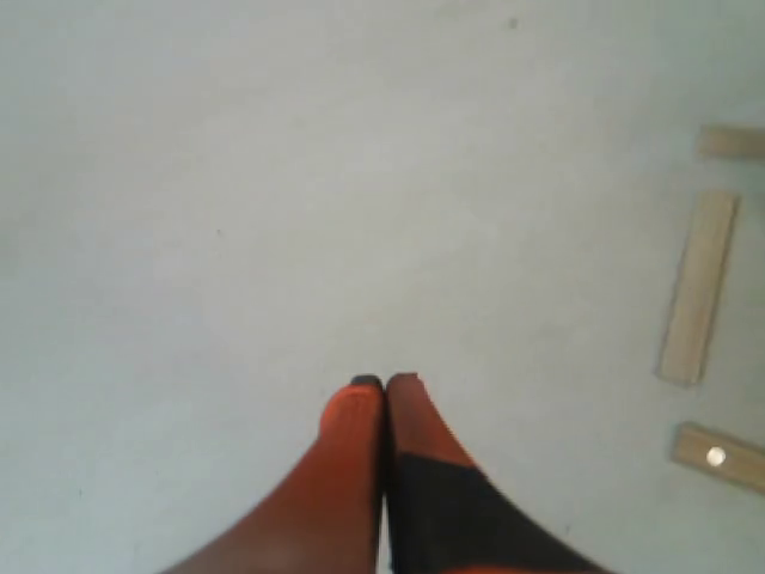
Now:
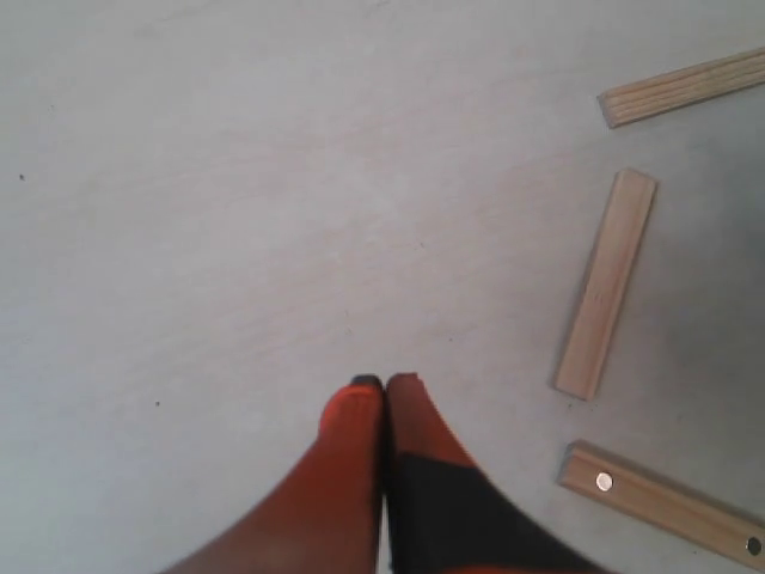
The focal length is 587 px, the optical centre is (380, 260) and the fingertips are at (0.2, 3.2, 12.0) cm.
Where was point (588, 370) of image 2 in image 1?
[690, 359]
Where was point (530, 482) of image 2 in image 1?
[645, 457]
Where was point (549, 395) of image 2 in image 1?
[655, 382]
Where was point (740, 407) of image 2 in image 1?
out of view
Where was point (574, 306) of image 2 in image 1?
[671, 305]
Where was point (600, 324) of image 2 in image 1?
[698, 319]
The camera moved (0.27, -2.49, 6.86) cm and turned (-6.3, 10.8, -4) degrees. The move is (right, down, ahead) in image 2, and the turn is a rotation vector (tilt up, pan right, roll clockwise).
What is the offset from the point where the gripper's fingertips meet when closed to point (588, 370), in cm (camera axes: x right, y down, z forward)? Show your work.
In image 1: (690, 359)
Lens distortion: small
Without the rotation = (690, 359) rotated by (6.3, -10.8, 4) degrees = (552, 304)
Parallax in y = 304 - 370 = -66 px
Pixels from centre = 304 - 260 = 44 px
Depth = (focal length · move down - pixels from centre · move ahead) / parallax = (587 · (-2.49) - 44 · 6.86) / (-66) = (-1461.63 - 301.84) / (-66) = -1763.47 / (-66) = 26.7 cm
Right of the camera = (x - centre x) · depth / focal length = (588 - 380) · 26.7 / 587 = 9.5 cm
Down from the camera = (y - centre y) · depth / focal length = (370 - 260) · 26.7 / 587 = 5.0 cm
Offset = (right, down, depth) - fingertips = (9.5, 5.0, 26.7) - (0.2, 3.2, 12.0) = (9.3, 1.8, 14.7) cm
Between the fingers? no
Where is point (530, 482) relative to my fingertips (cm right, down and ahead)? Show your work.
In image 1: (645, 457)
Lens distortion: small
Without the rotation = (645, 457) rotated by (6.3, -10.8, 4) degrees = (505, 390)
Parallax in y = 390 - 482 = -92 px
Pixels from centre = 390 - 260 = 130 px
Depth = (focal length · move down - pixels from centre · move ahead) / parallax = (587 · (-2.49) - 130 · 6.86) / (-92) = (-1461.63 - 891.8) / (-92) = -2353.43 / (-92) = 25.6 cm
Right of the camera = (x - centre x) · depth / focal length = (530 - 380) · 25.6 / 587 = 6.5 cm
Down from the camera = (y - centre y) · depth / focal length = (482 - 260) · 25.6 / 587 = 9.7 cm
Offset = (right, down, depth) - fingertips = (6.5, 9.7, 25.6) - (0.2, 3.2, 12.0) = (6.3, 6.5, 13.6) cm
Between the fingers? no
